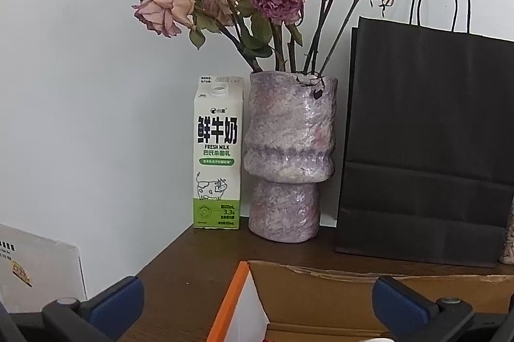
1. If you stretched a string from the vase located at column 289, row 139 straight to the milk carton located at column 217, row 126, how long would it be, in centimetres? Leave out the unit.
11.6
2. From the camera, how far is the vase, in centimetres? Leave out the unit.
46.8
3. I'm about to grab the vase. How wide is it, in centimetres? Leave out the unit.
12.6
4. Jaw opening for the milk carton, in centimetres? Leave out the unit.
7.0
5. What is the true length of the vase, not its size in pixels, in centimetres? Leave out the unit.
24.0
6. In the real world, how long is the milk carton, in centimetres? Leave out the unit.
23.2
